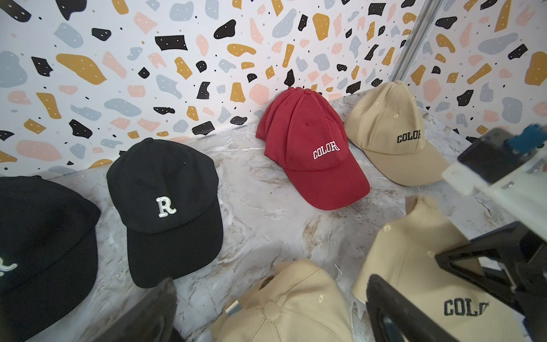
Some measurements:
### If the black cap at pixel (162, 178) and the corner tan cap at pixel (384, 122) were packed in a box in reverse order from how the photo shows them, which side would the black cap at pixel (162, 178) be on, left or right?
Right.

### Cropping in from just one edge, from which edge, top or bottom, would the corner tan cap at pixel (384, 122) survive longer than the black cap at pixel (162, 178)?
Bottom.

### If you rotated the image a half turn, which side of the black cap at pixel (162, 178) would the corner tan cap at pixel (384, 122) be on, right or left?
Left.

